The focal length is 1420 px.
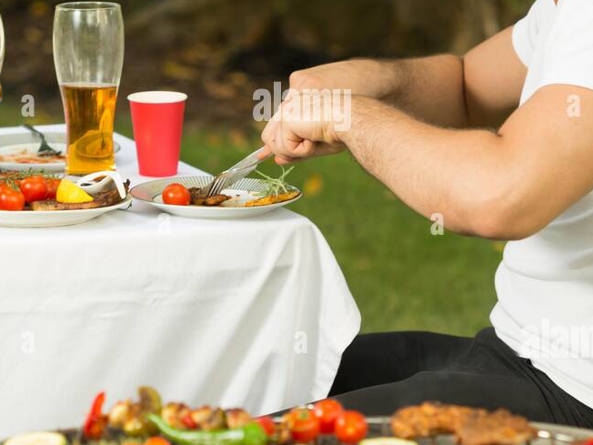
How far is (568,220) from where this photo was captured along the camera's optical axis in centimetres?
233

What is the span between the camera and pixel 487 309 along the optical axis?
18.6 ft

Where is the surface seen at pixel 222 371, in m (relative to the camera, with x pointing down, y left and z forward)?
(0.25, 0.12, 2.40)

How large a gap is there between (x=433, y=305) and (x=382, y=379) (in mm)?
2986

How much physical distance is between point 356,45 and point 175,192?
23.3ft

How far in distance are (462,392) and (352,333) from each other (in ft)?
0.79

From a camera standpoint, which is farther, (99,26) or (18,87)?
(18,87)

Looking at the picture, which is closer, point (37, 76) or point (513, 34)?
point (513, 34)

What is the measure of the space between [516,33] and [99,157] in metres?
0.95

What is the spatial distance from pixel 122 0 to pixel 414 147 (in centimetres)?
877

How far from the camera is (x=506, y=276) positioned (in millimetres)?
2530

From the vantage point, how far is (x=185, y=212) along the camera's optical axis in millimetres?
2400

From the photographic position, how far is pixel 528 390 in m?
2.29

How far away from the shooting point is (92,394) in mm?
2276

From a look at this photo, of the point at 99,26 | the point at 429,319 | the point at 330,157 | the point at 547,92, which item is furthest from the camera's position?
the point at 330,157

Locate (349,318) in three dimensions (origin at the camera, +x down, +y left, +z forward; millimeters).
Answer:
(162, -91, 2431)

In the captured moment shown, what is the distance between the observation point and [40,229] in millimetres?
2277

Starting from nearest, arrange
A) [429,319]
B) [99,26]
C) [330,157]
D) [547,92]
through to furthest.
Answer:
[547,92], [99,26], [429,319], [330,157]

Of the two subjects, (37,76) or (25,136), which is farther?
(37,76)

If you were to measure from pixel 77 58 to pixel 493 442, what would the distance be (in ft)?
4.42

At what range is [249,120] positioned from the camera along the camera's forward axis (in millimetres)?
8606

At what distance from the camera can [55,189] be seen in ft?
7.84

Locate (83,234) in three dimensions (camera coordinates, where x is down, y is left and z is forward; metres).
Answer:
(0.02, 0.34, 2.27)
